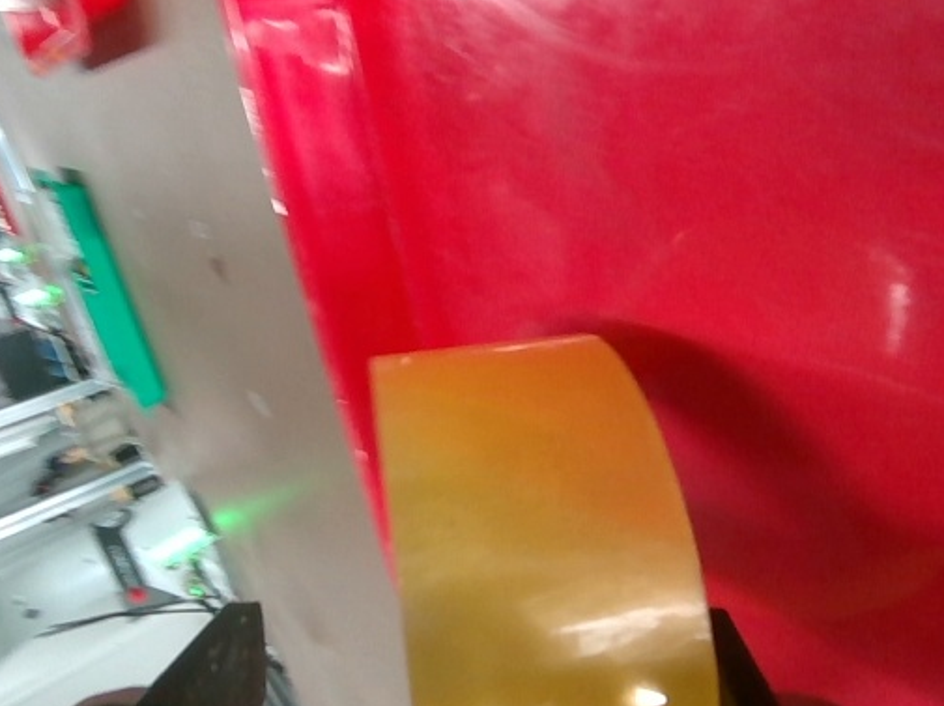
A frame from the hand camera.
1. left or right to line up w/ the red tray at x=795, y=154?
Right.
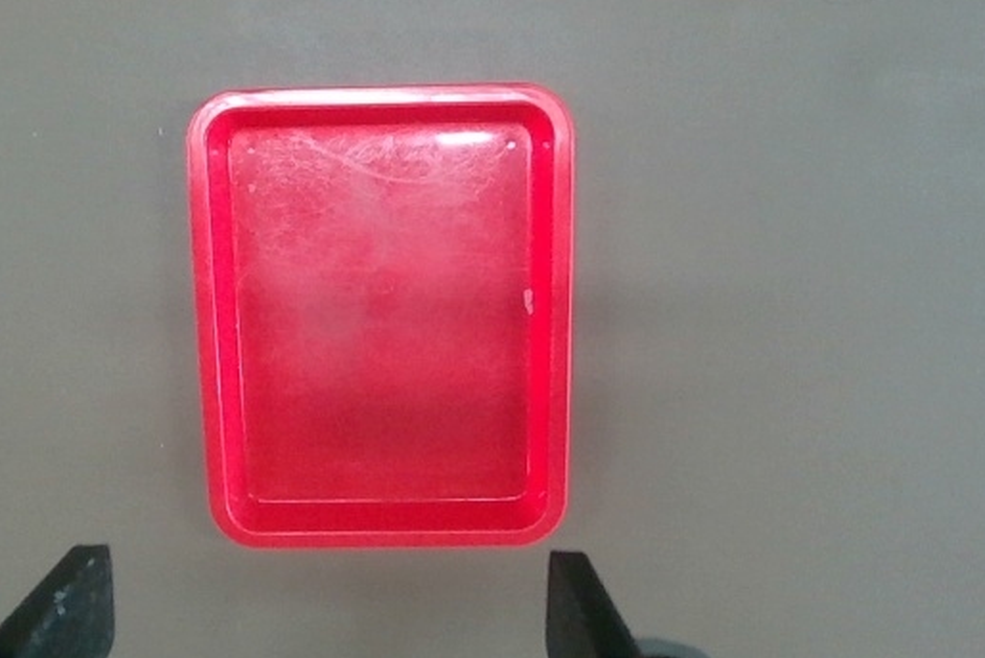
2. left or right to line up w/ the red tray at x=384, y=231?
Right.
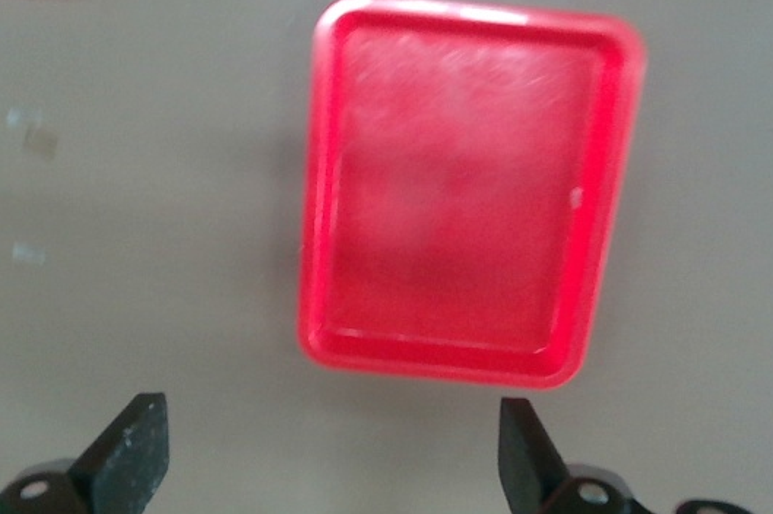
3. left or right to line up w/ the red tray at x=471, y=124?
Right.
